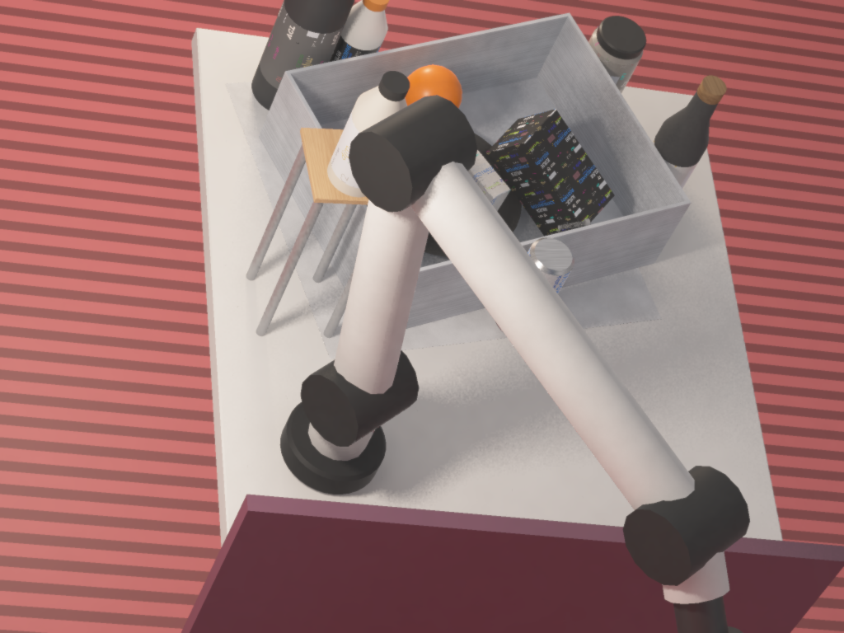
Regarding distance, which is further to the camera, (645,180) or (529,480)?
(645,180)

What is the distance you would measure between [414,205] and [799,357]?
6.112 ft

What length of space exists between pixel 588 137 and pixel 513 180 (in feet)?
0.544

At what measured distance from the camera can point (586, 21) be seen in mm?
4819

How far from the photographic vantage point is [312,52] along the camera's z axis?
10.787ft

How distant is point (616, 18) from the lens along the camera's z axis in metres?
3.434

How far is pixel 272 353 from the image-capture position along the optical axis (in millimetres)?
3163

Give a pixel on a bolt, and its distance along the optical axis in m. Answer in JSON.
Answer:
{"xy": [574, 224], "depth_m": 3.317}

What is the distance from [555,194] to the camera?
3.315 m

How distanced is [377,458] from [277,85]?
514 millimetres

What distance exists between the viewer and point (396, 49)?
3.326 metres

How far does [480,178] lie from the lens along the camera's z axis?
3.290 m

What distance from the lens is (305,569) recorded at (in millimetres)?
2996

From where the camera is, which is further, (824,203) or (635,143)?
(824,203)

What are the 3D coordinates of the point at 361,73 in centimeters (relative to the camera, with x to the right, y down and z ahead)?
(-7.1, -28.5, 332.9)

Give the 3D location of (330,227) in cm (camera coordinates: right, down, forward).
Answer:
(-10.4, -10.1, 324.4)

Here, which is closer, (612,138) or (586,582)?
(586,582)

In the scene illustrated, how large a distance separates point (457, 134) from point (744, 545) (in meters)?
0.607
